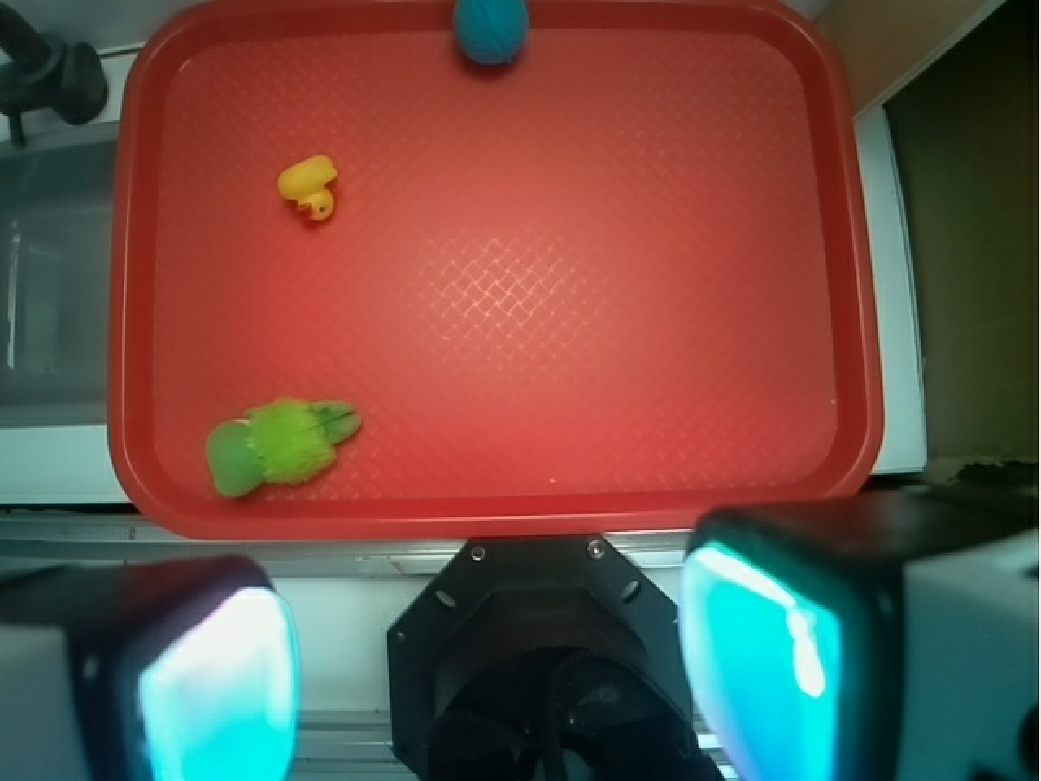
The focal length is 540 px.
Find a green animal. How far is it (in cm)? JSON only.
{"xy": [278, 445], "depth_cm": 25.5}
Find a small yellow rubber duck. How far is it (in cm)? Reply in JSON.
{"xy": [308, 186], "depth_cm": 28.0}
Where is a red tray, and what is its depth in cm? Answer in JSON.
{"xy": [649, 326], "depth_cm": 29.3}
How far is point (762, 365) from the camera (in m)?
0.293
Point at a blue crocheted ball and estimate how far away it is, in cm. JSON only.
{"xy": [490, 28], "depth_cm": 27.9}
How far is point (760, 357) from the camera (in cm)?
29.3
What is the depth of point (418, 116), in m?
0.296
